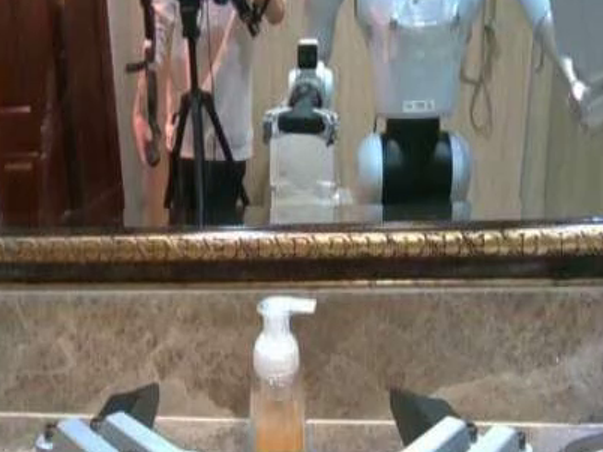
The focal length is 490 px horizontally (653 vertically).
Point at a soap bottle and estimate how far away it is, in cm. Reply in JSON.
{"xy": [276, 389], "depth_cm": 44.0}
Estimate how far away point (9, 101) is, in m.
1.809
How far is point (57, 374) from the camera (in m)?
0.578
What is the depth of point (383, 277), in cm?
52.4
